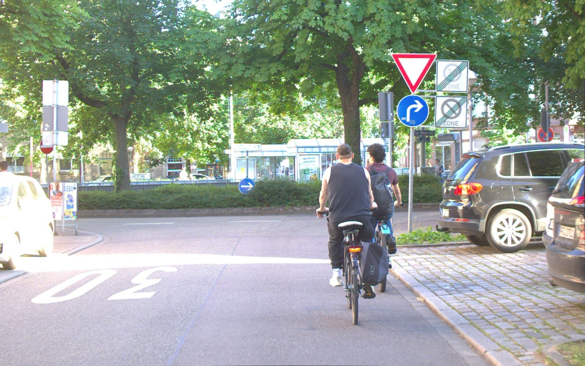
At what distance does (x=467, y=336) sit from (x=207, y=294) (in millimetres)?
3949

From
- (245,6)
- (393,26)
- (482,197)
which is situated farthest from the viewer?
(245,6)

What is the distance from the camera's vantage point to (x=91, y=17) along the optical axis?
31308 millimetres

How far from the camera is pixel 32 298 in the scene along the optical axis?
41.5 ft

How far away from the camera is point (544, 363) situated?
7.77 metres

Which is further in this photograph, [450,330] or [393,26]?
[393,26]

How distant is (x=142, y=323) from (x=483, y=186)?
294 inches

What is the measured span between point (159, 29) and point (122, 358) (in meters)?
28.3

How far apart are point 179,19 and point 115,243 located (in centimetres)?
1970

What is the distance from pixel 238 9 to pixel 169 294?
24.7m

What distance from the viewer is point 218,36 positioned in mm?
35396

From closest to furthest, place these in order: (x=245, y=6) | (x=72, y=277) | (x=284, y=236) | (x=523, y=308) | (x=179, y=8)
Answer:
1. (x=523, y=308)
2. (x=72, y=277)
3. (x=284, y=236)
4. (x=245, y=6)
5. (x=179, y=8)

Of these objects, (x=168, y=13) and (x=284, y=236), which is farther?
(x=168, y=13)

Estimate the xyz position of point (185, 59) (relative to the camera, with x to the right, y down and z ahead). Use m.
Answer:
(-3.74, -4.23, 37.04)

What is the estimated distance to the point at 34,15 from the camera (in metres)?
30.9

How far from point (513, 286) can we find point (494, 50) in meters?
28.1

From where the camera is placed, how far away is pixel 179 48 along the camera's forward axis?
40.1 m

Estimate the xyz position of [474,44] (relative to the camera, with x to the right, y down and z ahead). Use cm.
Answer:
(704, -511, 3992)

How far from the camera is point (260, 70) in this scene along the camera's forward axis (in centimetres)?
3461

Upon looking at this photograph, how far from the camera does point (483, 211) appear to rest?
16097 mm

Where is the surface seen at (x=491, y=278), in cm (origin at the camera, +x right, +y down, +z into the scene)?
(252, 124, 1310)

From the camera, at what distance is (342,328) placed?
979 cm

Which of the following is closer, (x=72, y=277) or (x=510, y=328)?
(x=510, y=328)
